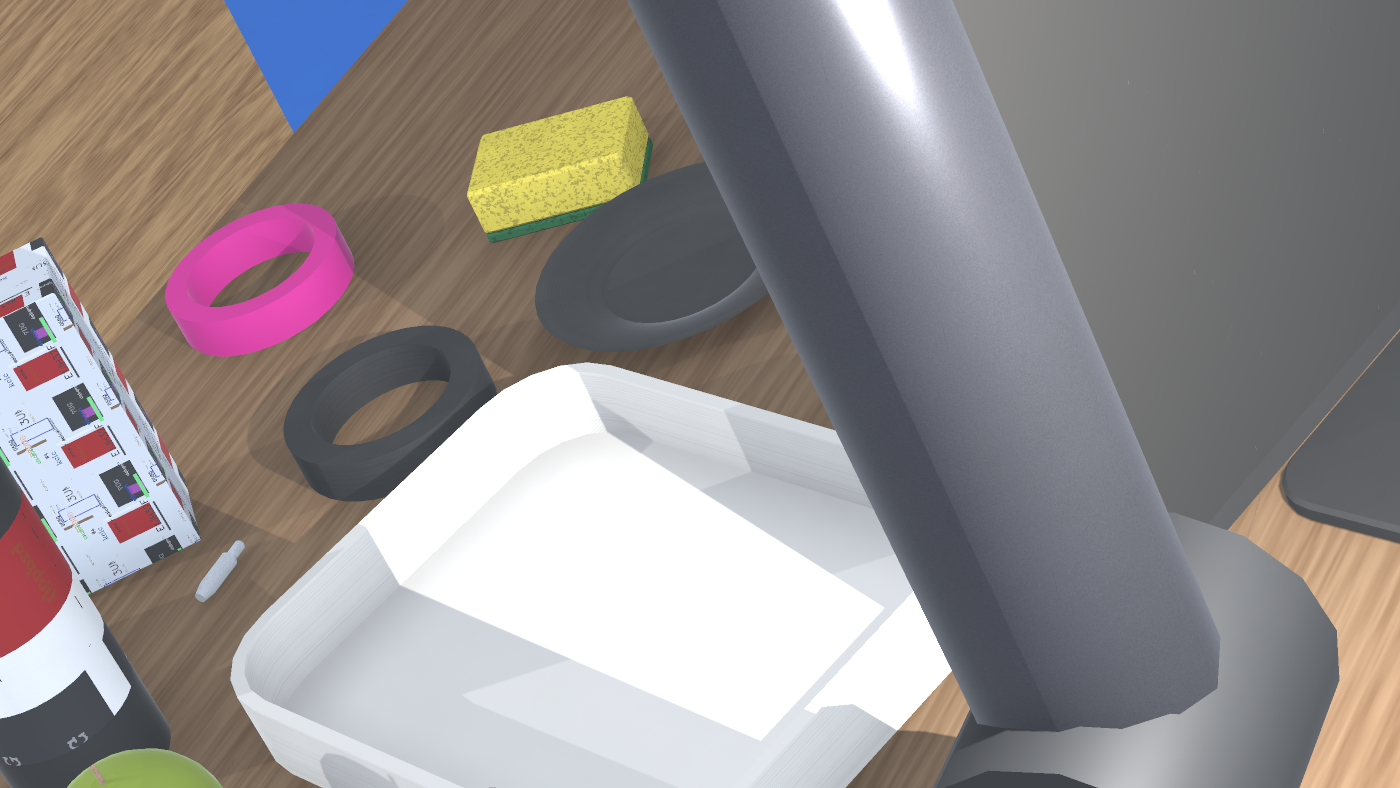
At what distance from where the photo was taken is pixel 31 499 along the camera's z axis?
1.657m

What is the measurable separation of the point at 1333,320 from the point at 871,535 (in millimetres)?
291

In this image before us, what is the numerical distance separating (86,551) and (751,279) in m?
0.355

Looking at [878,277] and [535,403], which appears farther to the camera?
[535,403]

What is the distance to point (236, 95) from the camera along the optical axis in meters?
3.528

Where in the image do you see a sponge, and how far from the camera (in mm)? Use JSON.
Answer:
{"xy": [558, 168], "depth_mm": 1782}

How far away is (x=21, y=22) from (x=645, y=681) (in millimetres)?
1965

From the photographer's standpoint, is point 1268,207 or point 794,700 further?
point 794,700

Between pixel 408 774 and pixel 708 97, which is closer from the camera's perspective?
pixel 708 97

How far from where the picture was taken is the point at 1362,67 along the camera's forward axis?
49.51 inches

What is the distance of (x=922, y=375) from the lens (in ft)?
3.162

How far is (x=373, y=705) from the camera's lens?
1535mm

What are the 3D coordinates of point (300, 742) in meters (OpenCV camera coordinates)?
(-0.175, 0.152, 1.487)

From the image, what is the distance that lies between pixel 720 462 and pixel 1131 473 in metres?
0.580

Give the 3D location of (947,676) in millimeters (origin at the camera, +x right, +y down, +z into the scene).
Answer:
(103, 117, 1415)

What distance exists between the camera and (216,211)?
3511 mm

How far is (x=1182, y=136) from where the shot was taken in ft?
3.902

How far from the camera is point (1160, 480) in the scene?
47.99 inches
